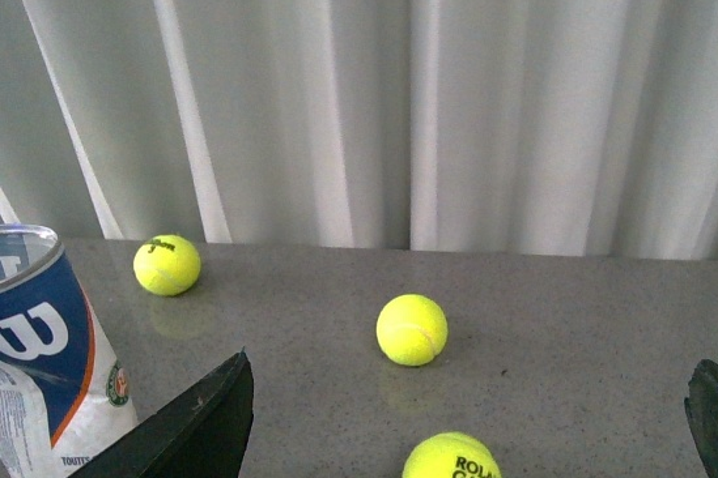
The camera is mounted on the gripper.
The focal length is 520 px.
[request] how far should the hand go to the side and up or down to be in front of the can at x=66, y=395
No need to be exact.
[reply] 20 centimetres to the left / 14 centimetres down
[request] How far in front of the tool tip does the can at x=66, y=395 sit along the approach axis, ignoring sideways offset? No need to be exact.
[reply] 13 centimetres
